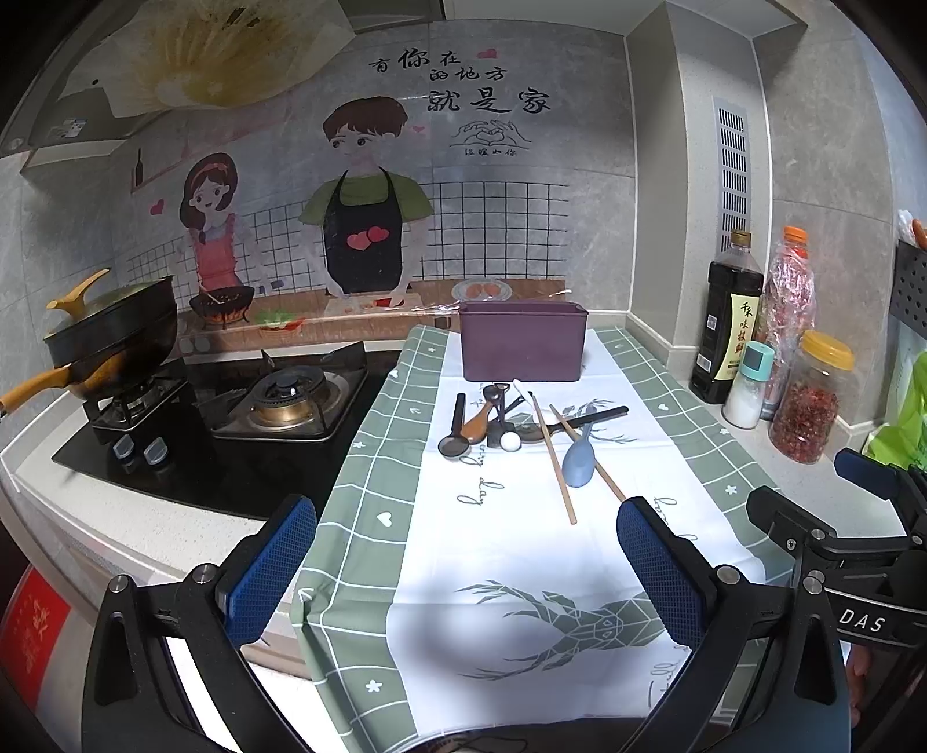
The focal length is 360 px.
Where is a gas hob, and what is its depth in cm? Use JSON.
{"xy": [284, 399], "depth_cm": 44.7}
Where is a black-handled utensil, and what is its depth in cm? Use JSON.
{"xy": [597, 416], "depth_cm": 43.4}
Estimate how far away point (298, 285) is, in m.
0.69
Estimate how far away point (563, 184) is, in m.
0.58
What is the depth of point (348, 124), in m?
0.52
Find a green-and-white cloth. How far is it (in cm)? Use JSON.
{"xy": [504, 556], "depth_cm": 27.1}
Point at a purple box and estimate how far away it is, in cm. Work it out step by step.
Pixel: (522, 346)
Opposite edges: (461, 341), (584, 341)
Apparent size = 584 - 461 = 123 px
True size: about 18.4 cm
Distance from the camera = focal length * true size / apparent size = 360 * 18.4 / 123 = 53.9 cm
